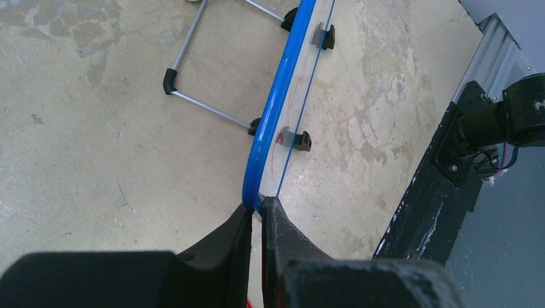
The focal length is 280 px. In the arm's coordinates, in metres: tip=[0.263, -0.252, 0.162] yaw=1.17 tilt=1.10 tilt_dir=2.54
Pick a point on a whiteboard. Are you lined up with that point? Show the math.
Whiteboard: at (277, 106)
Spot straight below the gripper: (215, 209)
Gap right in the picture ~ -0.015 m, after correcting for the viewing angle (in raw pixels, the point is right of the landing spot)
Gap up in the picture ~ 0.028 m
Picture right, in the arm's axes = (cos(yaw), sin(yaw)) = (cos(1.17), sin(1.17)) = (0.390, 0.921)
Picture up, in the arm's axes = (-sin(yaw), cos(yaw)) = (-0.921, 0.390)
Move = gap right * picture right + gap up * picture up = -0.015 * (0.390, 0.921) + 0.028 * (-0.921, 0.390) = (-0.032, -0.003) m
Goal = tip + move = (0.263, -0.252) + (-0.032, -0.003) = (0.231, -0.255) m
Distance to move = sqrt((-0.032)**2 + (-0.003)**2) = 0.032 m
Lined up (within 0.02 m)? 0.032 >= 0.02, so no
